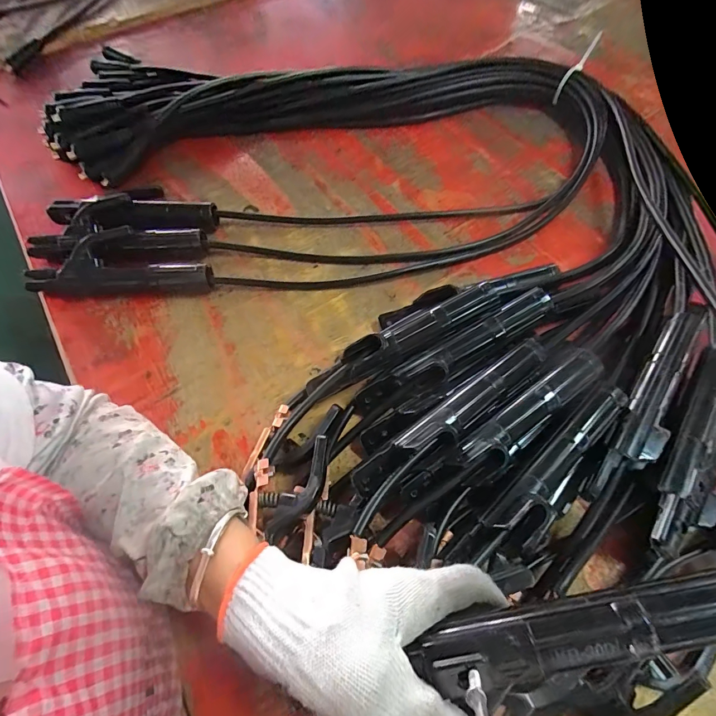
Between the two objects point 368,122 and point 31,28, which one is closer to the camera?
point 368,122

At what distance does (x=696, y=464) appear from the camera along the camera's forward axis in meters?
0.28

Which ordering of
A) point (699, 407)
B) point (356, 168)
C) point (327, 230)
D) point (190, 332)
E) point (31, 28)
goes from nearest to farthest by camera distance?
point (699, 407) < point (190, 332) < point (327, 230) < point (356, 168) < point (31, 28)

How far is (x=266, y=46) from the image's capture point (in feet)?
2.21

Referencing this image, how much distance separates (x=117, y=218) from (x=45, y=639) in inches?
16.02

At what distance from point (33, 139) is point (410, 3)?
0.74 m

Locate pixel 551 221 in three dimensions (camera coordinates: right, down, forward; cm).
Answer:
(23.1, -16.4, 44.2)

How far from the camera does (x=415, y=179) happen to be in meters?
0.49

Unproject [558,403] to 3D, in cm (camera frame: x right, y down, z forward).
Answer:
(16.0, 3.6, 29.5)

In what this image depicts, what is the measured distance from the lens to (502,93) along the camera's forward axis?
51.2 cm

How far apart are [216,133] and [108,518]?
0.51m

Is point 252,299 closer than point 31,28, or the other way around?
point 252,299

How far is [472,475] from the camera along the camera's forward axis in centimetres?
28.2

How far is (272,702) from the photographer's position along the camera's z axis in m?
0.26

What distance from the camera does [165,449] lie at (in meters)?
0.25

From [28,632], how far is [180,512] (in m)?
0.07

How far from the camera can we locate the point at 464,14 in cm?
81.8

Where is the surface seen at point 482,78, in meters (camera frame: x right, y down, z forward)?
(0.167, -0.376, 0.498)

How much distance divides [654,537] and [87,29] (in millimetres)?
982

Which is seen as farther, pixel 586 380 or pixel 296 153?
pixel 296 153

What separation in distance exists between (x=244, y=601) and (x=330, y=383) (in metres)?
0.19

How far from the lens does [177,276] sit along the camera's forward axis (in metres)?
0.39

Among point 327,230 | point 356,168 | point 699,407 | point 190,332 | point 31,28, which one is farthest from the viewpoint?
point 31,28
